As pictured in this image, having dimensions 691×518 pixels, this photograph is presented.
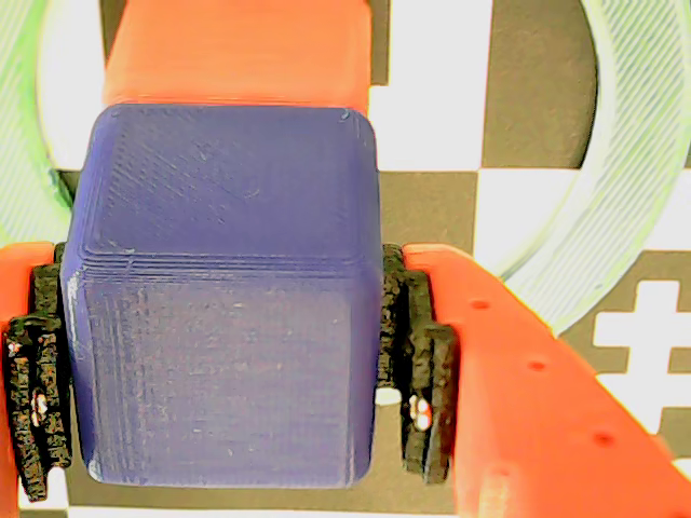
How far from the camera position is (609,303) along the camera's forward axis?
0.266 feet

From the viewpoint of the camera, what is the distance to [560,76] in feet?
0.230

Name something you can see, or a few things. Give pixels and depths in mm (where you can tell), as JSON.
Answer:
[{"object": "blue cube", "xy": [221, 303]}, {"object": "green circle", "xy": [605, 216], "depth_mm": 75}, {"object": "red cube", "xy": [239, 55]}]

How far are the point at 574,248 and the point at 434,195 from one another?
16mm

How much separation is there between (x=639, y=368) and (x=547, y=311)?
1.6 cm

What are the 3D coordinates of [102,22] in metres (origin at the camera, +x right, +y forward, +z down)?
(-0.027, 0.068, -0.023)

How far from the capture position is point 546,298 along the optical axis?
0.259 feet

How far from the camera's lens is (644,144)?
0.235 ft

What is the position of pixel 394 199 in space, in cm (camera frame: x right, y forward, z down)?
(0.3, 7.6, -0.6)

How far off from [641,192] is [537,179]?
11mm

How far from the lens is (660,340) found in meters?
0.083

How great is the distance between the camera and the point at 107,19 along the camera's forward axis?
6.8 centimetres

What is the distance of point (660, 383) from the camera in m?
0.086

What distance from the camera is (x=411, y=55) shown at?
0.070 metres
